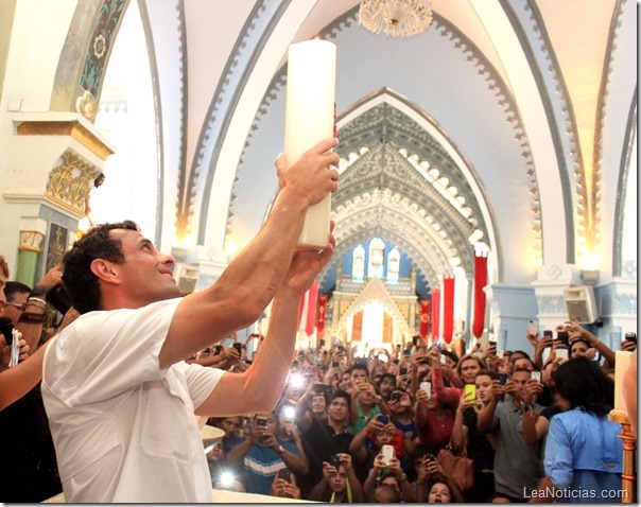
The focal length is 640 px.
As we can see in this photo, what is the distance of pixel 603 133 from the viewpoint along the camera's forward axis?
27.4 ft

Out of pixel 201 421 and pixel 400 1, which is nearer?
pixel 201 421

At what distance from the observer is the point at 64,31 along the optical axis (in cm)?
417

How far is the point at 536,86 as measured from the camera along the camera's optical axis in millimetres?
8445

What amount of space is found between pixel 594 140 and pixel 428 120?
4.16 metres

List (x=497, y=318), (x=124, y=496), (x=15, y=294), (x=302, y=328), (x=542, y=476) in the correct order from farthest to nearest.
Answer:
(x=302, y=328) > (x=497, y=318) > (x=542, y=476) > (x=15, y=294) > (x=124, y=496)

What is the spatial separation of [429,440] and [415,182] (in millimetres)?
14694

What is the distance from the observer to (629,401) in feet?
6.30

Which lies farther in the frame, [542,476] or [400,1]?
[400,1]

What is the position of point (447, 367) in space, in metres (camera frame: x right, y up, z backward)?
(0.94, -0.85, -4.79)

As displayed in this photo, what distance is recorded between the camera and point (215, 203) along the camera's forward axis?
8797 mm

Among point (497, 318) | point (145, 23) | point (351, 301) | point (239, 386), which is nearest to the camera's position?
point (239, 386)

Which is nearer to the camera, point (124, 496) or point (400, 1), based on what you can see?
point (124, 496)

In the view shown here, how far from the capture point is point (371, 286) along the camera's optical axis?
31.9m

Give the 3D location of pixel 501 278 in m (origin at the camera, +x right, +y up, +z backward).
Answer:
(2.93, -0.40, -10.42)

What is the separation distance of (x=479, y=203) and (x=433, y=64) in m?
2.57

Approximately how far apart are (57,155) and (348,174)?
46.5 ft

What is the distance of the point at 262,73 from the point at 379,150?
29.6 ft

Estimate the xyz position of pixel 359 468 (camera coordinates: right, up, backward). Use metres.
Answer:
(0.22, -1.22, -3.67)

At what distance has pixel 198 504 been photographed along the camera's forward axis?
4.21ft

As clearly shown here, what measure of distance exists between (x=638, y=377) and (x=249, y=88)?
7291 mm

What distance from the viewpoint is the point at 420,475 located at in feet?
11.3

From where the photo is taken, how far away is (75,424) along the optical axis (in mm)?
1213
